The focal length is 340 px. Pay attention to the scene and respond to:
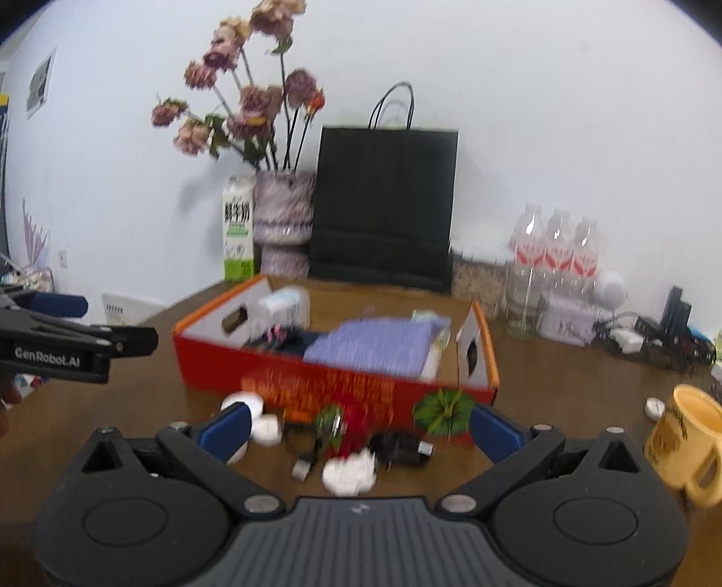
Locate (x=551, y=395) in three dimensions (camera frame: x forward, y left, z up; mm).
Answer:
(375, -242, -88)

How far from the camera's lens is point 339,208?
0.58m

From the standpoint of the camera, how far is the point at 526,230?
22.35 inches

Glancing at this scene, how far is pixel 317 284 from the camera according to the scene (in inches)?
19.89

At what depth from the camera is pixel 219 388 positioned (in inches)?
13.10

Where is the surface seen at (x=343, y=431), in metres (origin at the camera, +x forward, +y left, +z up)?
(0.248, 0.014, -0.080)

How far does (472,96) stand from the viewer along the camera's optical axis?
0.52m

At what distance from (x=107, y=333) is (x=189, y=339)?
7.06 inches

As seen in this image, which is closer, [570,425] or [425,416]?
[425,416]

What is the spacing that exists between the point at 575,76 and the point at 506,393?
645 mm

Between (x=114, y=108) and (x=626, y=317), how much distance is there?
1.62 m

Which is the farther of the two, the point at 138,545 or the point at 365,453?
the point at 365,453

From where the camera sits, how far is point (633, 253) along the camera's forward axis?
1.754ft

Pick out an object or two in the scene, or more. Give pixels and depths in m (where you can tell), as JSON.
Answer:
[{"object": "yellow mug", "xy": [686, 443]}, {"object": "dark cable", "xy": [402, 445]}, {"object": "red box", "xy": [343, 389], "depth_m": 0.291}]

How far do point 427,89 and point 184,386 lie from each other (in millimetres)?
669

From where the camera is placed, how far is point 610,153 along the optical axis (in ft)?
1.56

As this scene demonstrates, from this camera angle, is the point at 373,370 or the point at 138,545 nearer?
the point at 138,545

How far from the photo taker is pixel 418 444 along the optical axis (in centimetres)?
27.9
